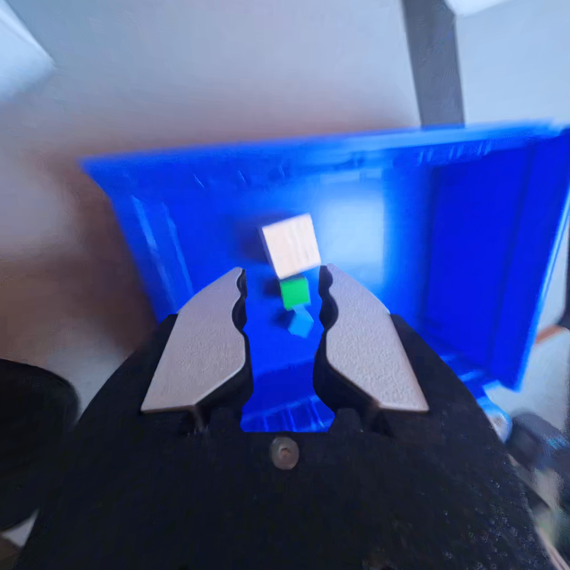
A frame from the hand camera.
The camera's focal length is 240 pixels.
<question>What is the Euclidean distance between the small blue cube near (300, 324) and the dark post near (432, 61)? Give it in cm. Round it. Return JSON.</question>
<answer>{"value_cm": 26}</answer>
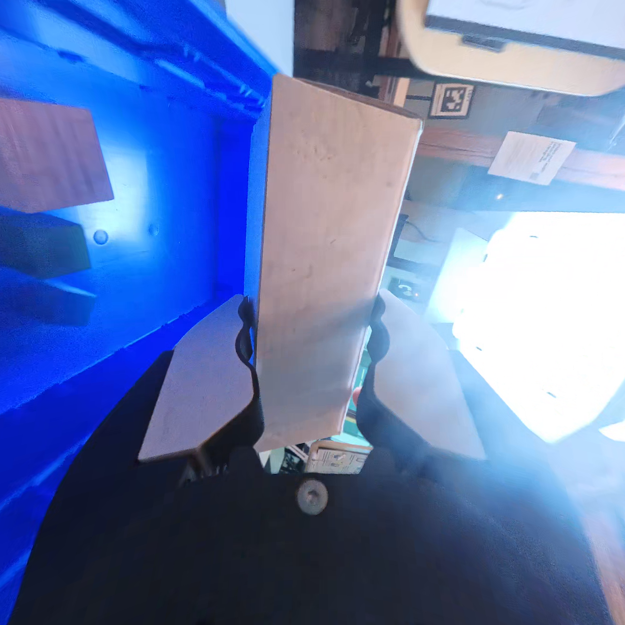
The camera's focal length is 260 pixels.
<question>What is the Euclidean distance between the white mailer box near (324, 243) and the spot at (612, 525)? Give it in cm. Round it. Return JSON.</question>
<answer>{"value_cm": 357}</answer>
